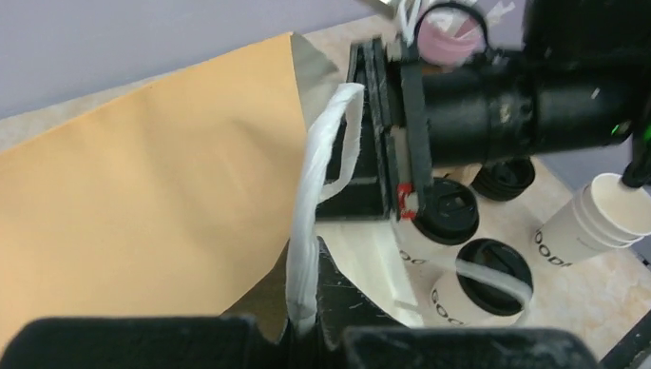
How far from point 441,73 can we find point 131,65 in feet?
1.80

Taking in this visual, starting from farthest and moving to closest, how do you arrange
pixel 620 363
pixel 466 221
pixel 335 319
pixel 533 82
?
pixel 620 363
pixel 466 221
pixel 533 82
pixel 335 319

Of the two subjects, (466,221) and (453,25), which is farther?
(453,25)

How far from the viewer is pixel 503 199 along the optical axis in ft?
2.12

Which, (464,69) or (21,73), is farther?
(21,73)

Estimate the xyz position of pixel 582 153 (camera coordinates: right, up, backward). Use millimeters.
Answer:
(452, 54, -741)

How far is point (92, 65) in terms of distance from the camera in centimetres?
58.6

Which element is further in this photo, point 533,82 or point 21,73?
point 21,73

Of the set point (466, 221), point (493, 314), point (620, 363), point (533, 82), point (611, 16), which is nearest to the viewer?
point (611, 16)

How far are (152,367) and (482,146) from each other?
22.2 centimetres

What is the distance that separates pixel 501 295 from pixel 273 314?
1.386 ft

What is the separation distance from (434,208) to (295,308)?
1.369ft

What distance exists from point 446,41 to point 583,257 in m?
0.36

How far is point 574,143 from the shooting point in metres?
0.22

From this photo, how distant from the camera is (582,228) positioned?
0.53 metres

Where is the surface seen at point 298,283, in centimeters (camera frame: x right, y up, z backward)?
(-0.6, -2.4, -9.8)

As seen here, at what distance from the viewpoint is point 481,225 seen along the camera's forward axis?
63.2cm

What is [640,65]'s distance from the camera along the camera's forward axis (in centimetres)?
20.1

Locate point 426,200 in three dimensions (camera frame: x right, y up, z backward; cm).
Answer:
(5.4, -0.9, -22.6)

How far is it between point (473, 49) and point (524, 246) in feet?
1.01

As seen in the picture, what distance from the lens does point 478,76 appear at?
0.22m

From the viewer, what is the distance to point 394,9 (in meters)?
0.23

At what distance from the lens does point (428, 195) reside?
22.4cm
